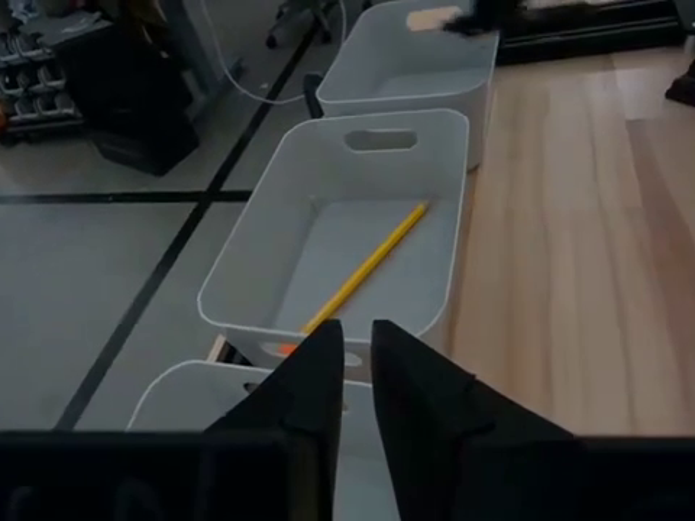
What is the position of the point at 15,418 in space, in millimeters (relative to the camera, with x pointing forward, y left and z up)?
(1374, 1027, -490)

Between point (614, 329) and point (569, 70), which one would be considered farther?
point (569, 70)

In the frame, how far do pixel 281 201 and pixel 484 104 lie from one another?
0.171 meters

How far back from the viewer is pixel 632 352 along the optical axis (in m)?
0.273

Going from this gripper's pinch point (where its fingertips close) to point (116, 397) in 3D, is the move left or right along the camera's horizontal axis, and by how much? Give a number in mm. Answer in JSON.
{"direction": "left", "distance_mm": 688}

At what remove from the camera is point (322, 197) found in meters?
0.405

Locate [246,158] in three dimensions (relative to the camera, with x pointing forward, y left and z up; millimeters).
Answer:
(2055, 447, 450)

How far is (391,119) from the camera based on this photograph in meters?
0.348

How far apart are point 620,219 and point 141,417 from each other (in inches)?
13.03

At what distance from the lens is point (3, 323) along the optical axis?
5.535 feet

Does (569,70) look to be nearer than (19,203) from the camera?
Yes

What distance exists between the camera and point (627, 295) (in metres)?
0.297

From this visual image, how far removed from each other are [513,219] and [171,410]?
0.272 meters

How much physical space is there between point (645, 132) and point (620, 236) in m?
0.121

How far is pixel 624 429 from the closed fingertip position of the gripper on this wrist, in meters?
0.205

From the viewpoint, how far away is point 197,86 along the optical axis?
2.404m

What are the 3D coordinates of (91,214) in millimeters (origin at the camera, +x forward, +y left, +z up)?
(2042, 1152, 205)

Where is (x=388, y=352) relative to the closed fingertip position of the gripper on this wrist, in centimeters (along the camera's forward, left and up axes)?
(-2.2, -0.4, 0.3)

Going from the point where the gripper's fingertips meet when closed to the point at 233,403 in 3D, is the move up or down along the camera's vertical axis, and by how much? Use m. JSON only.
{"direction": "down", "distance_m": 0.058}

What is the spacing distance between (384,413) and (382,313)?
9.20 inches

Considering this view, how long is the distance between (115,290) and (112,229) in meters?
0.389

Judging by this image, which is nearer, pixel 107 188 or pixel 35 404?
pixel 35 404

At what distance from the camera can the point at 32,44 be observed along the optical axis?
2137 millimetres

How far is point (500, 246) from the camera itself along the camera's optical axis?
0.346 m

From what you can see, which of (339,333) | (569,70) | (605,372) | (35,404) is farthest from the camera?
(35,404)

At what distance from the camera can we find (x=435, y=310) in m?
0.318

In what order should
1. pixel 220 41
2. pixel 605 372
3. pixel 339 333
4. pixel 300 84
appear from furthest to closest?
pixel 220 41 → pixel 300 84 → pixel 605 372 → pixel 339 333
